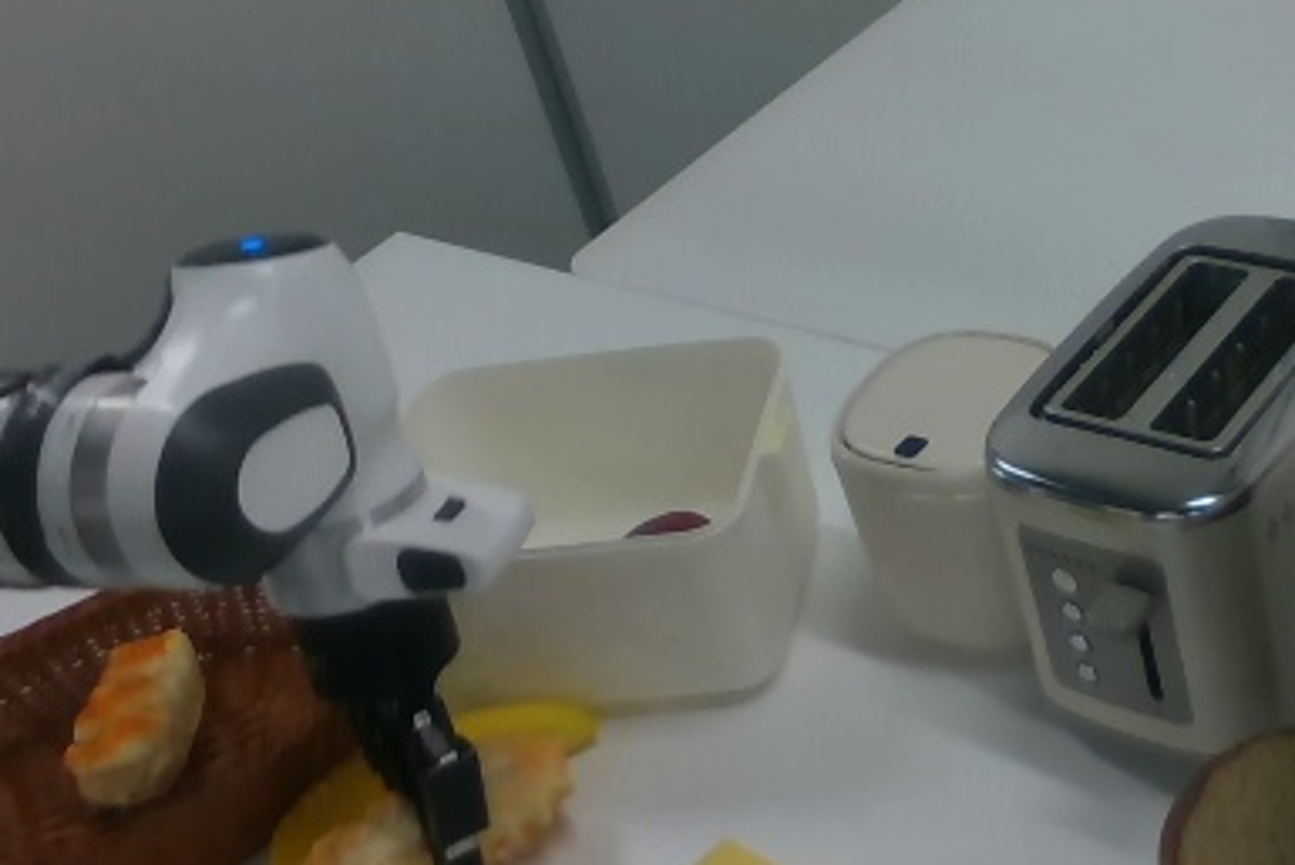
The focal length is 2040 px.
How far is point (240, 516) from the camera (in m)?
0.867
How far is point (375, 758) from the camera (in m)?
1.062
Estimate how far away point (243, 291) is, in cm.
91.3
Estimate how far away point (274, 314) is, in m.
0.917
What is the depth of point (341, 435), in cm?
92.4
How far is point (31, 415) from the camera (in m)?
0.889
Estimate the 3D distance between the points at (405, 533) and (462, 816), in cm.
16.2
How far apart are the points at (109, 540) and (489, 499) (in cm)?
19.1
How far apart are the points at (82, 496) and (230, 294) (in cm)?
10.9
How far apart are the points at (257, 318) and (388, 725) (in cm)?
23.7
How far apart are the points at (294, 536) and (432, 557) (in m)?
0.082
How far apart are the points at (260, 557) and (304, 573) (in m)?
0.085
